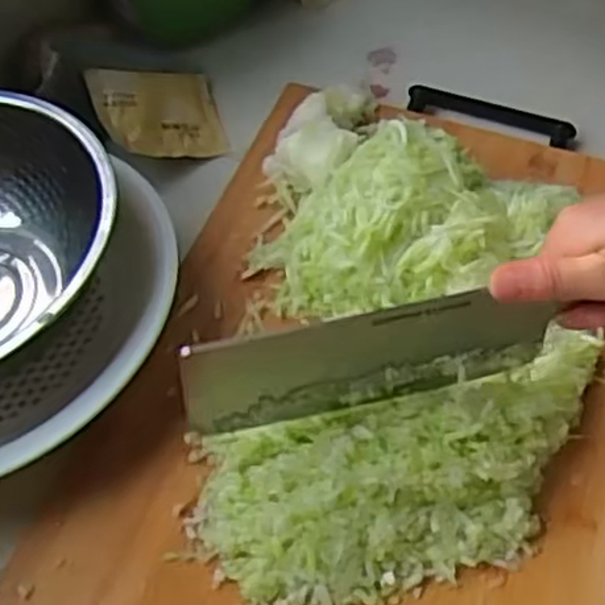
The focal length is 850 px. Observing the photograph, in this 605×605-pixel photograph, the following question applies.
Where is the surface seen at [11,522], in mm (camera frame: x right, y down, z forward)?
(-152, 115, 479)

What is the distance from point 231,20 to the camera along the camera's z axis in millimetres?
690

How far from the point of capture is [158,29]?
669mm

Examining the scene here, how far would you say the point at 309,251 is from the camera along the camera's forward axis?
1.699 feet

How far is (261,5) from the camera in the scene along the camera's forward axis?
70.0 cm

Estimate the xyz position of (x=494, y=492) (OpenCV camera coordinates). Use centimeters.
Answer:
(9.8, 9.6, 42.9)

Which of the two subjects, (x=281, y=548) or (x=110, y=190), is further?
(x=110, y=190)

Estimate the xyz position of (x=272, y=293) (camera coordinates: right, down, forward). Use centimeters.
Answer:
(-1.7, -0.6, 52.8)

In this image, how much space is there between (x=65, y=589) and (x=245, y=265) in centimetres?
20.6

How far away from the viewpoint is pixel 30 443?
17.45 inches

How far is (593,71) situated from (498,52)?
83 millimetres

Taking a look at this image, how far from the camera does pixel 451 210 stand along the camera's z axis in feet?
1.61

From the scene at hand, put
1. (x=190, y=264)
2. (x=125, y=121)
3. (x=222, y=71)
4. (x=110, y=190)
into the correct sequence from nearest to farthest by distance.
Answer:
(x=110, y=190), (x=190, y=264), (x=125, y=121), (x=222, y=71)

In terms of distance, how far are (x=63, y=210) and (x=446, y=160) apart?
0.791ft

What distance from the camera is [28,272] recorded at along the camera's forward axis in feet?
1.80

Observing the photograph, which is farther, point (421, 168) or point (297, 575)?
point (421, 168)

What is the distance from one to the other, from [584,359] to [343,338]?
165mm

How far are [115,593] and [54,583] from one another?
0.104ft

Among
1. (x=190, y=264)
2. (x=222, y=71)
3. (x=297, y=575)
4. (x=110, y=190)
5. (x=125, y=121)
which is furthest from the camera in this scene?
(x=222, y=71)

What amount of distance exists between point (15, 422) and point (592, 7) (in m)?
0.55

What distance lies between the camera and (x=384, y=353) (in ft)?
1.34

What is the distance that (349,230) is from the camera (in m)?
0.50

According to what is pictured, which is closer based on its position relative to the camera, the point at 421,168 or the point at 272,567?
the point at 272,567
